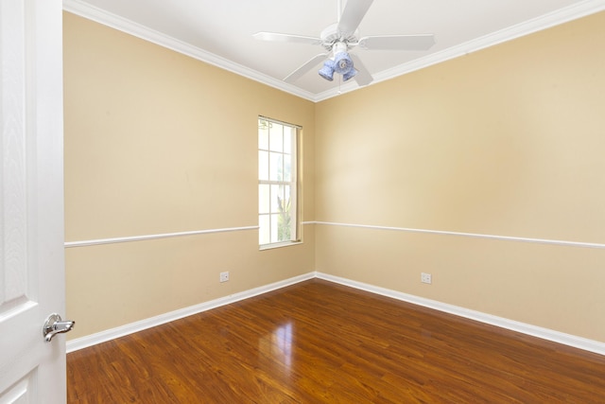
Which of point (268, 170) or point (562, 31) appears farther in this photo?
point (268, 170)

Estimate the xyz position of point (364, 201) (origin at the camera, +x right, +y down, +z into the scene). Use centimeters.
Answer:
(84, -1, 379)

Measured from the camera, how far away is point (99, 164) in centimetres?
239

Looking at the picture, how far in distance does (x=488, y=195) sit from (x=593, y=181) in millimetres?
738

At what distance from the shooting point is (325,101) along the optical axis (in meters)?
4.25

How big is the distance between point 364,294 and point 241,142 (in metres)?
2.49

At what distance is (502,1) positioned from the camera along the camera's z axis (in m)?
2.26

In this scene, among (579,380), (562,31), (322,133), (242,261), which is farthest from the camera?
(322,133)

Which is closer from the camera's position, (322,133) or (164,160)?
(164,160)

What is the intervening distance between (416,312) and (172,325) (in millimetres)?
2543

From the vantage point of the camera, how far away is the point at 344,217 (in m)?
4.03

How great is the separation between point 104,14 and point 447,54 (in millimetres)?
3320

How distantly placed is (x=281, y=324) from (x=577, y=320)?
2580mm

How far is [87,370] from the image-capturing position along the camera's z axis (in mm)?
2023

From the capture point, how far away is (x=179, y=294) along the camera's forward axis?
2.88m

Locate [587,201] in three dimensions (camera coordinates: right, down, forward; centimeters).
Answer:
(238, -1, 232)

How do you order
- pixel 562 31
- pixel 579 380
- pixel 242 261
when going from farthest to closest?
pixel 242 261 → pixel 562 31 → pixel 579 380

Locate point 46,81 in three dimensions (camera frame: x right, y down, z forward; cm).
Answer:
(-74, -35, 81)

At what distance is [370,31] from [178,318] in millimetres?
3412

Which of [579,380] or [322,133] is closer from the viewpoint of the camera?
[579,380]

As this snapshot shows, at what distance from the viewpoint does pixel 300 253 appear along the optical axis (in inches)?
165

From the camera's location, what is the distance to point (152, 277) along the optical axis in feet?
8.89

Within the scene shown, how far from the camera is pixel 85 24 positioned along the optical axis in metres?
2.31
